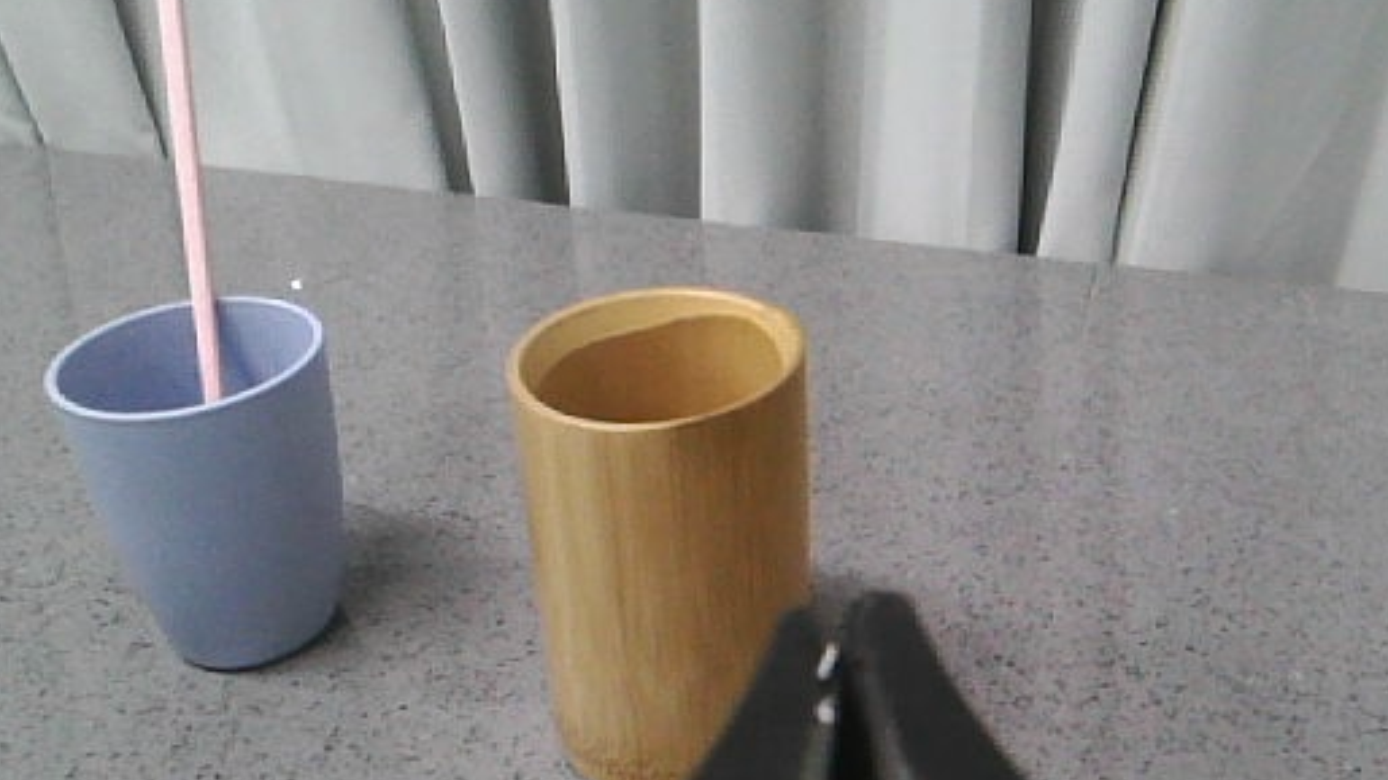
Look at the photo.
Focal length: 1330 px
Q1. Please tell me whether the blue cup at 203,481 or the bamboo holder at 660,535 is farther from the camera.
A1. the blue cup

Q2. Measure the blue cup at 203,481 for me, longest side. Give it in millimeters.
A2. 119mm

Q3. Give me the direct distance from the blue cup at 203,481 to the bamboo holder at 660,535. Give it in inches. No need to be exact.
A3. 6in

